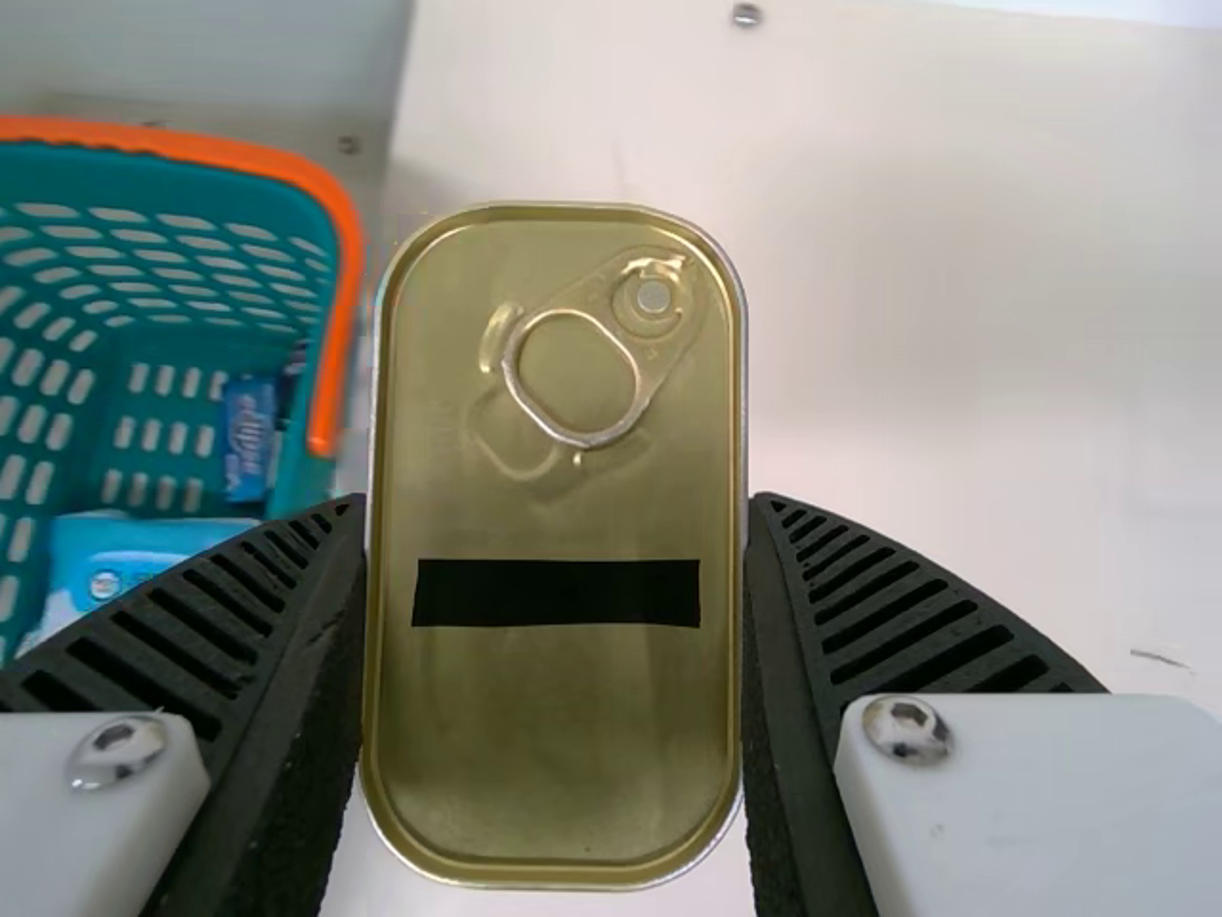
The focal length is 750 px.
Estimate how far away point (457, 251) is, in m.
0.12
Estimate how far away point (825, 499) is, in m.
0.33
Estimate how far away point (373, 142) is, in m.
0.51
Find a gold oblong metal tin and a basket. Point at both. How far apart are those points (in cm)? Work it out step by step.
Gold oblong metal tin: pixel (545, 753), depth: about 11.1 cm
Basket: pixel (172, 258), depth: about 39.7 cm
Offset in the image plane: about 26.9 cm
Depth offset = 39.7 - 11.1 = 28.6 cm
Straight-line distance = sqrt(offset in the image plane^2 + depth offset^2) = sqrt(26.9^2 + 28.6^2) = 39.3 cm
